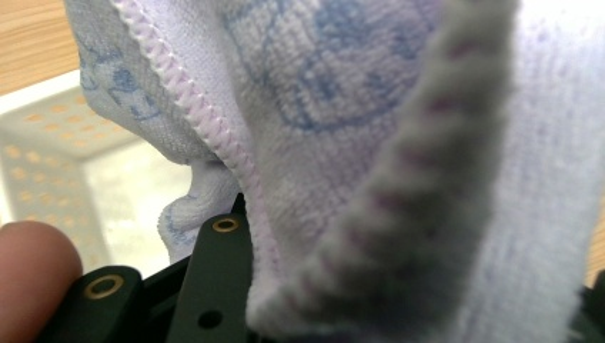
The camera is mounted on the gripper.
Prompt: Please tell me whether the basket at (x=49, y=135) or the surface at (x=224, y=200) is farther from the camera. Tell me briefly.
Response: The basket at (x=49, y=135), it's more distant.

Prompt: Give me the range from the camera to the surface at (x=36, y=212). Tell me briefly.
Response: I'd estimate 19.2 centimetres.

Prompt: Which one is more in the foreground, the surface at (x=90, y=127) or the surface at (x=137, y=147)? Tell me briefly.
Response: Looks like the surface at (x=90, y=127).

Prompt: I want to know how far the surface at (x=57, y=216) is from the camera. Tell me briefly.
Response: About 20.8 centimetres from the camera.

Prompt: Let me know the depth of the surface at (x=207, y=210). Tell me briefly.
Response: Maybe 10.6 centimetres.

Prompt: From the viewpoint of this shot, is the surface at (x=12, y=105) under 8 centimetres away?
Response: Nope.

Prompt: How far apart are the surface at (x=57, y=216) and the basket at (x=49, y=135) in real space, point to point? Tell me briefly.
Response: approx 5.6 centimetres

